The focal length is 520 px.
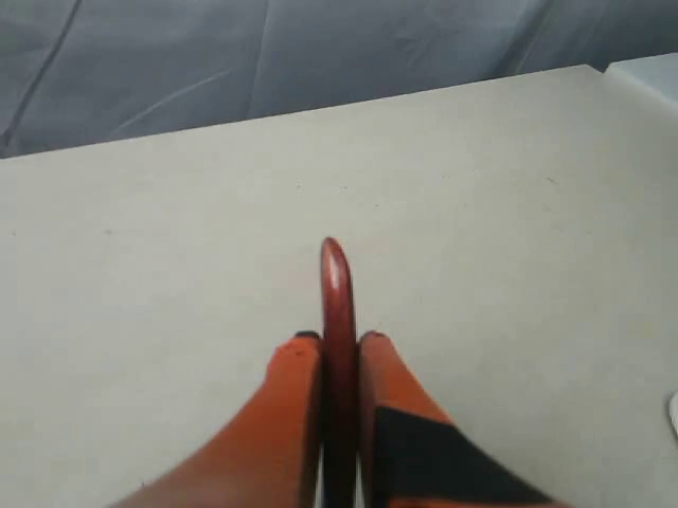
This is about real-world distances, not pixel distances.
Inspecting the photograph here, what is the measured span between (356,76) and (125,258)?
48.2cm

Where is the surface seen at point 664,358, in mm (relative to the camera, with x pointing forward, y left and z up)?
(379, -236, -92)

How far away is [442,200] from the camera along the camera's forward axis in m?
0.452

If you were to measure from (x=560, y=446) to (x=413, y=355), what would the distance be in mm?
94

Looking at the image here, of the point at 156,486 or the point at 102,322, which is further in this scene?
the point at 102,322

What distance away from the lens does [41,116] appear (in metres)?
0.499

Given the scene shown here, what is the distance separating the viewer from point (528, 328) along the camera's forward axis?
14.21 inches

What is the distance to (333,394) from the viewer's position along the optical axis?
10.6cm

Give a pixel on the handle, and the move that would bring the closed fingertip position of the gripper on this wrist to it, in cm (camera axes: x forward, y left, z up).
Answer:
[337, 307], offset (-0.9, 0.2, 1.5)

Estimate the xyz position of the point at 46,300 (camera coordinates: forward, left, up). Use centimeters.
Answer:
(27.1, 15.0, -3.6)

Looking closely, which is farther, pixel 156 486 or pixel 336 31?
pixel 336 31

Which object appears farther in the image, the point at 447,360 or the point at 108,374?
the point at 447,360

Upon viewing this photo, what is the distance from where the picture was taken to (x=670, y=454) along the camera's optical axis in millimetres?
313

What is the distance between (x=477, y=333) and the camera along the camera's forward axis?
1.126 feet

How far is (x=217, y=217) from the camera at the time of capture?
0.354 meters

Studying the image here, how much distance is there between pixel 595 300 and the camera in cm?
40.8

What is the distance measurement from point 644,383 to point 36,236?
0.394m

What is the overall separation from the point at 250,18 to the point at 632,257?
1.452 ft
